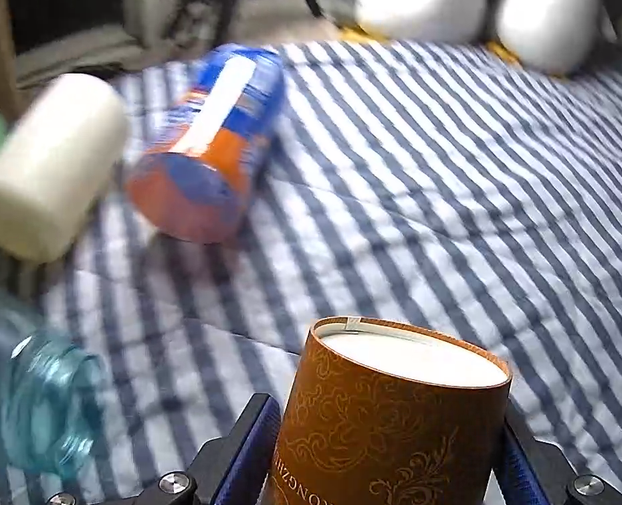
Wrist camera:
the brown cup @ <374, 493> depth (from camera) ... 72 mm
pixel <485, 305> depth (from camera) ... 209 mm
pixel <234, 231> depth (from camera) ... 227 mm
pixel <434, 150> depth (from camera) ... 288 mm
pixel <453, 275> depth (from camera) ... 221 mm
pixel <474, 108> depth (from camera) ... 332 mm
